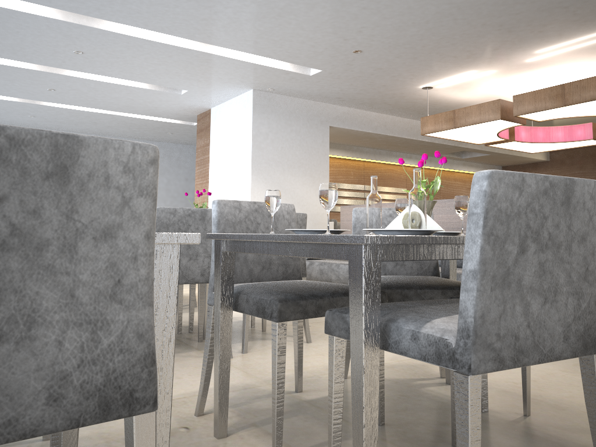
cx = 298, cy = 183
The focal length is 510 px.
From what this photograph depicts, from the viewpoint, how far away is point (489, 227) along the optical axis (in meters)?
0.96

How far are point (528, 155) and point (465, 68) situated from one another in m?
5.11

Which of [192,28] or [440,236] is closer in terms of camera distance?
[440,236]

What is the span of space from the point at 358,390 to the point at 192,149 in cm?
1027

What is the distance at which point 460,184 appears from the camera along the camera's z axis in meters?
10.8

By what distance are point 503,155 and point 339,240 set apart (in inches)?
377

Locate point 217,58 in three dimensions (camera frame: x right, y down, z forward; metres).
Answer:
(-0.86, -1.33, 5.51)

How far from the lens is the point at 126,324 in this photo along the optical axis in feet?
2.33

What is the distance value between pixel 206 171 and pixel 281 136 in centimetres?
152

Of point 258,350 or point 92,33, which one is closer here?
point 258,350

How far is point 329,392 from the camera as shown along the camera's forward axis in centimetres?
129

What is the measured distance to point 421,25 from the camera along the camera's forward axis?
4.59m

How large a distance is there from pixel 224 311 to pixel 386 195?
26.9 feet

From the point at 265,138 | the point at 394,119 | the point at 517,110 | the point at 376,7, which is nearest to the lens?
the point at 376,7

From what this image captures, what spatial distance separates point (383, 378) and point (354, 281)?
81cm

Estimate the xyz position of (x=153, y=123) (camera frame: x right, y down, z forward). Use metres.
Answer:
(-2.48, -1.02, 8.85)

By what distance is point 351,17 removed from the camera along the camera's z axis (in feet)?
14.6

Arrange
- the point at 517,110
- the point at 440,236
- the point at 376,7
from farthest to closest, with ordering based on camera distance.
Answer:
the point at 517,110 → the point at 376,7 → the point at 440,236

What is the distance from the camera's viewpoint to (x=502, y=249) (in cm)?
98

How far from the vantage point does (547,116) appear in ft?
17.9

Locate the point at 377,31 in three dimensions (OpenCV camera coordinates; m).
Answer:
(0.73, -1.39, 4.74)

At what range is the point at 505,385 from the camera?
221 cm
